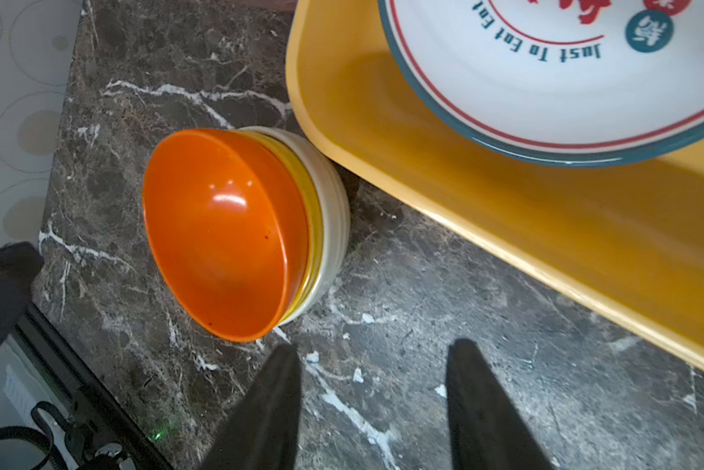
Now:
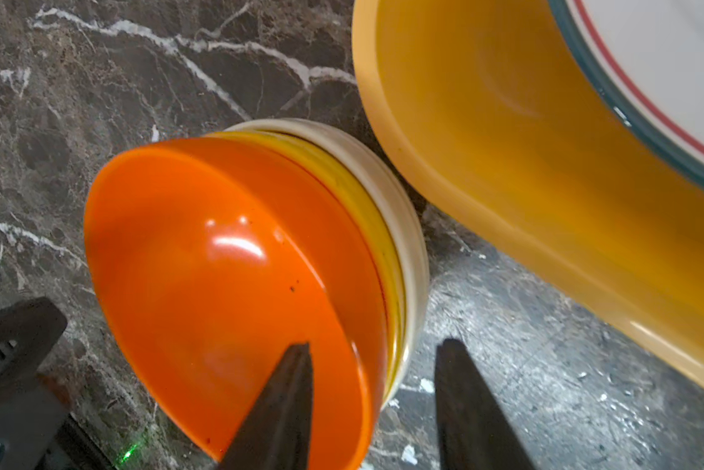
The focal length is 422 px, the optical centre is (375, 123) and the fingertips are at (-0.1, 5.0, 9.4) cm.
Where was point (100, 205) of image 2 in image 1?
[153, 172]
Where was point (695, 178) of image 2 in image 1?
[466, 134]
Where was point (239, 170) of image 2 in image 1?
[235, 145]
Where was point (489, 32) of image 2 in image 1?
[383, 70]
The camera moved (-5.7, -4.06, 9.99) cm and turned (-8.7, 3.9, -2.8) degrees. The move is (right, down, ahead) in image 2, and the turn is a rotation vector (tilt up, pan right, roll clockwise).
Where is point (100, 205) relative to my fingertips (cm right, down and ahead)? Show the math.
In image 1: (153, 172)
Lens distortion: small
Corrected for the turn = (153, 172) rotated by (8.7, -3.9, 2.8) degrees = (115, 96)
Parallax in y = 96 − 205 = -109 px
Pixels from centre = 96 − 123 = -27 px
Depth = (focal length × move down − pixels from centre × move ahead) / parallax = (422 × (-4.06) − (-27) × 9.99) / (-109) = (-1713.32 − (-269.73)) / (-109) = -1443.59 / (-109) = 13.2 cm
Right of the camera ≈ -8.6 cm
Down from the camera ≈ 2.4 cm
Offset = (right, down, depth) − fingertips = (-8.6, 2.4, 13.2) − (-0.1, 5.0, 9.4) = (-8.5, -2.6, 3.8) cm
If I closed now, would that point be between the fingertips? no
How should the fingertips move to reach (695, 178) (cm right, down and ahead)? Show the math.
In image 1: (466, 134)
Lens distortion: small
Corrected for the turn = (466, 134) rotated by (8.7, -3.9, 2.8) degrees = (438, 74)
Parallax in x = 438 − 695 = -257 px
Pixels from centre = 438 − 375 = 63 px
Depth = (focal length × move right − pixels from centre × move ahead) / parallax = (422 × (-5.7) − 63 × 9.99) / (-257) = (-2405.4 − 629.37) / (-257) = -3034.77 / (-257) = 11.8 cm
Right of the camera = (x − centre x) × depth / focal length = (695 − 375) × 11.8 / 422 = 8.9 cm
Down from the camera = (y − centre y) × depth / focal length = (178 − 123) × 11.8 / 422 = 1.5 cm
Offset = (right, down, depth) − fingertips = (8.9, 1.5, 11.8) − (-0.1, 5.0, 9.4) = (9.0, -3.5, 2.4) cm
If I closed now, would that point be between the fingertips? no
